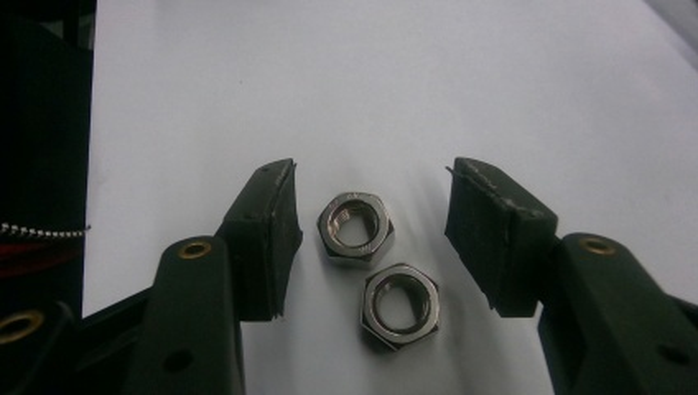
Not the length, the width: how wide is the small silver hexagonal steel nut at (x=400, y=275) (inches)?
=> 0.8 in or so.
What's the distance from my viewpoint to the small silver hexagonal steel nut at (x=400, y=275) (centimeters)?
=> About 9.9 cm from the camera.
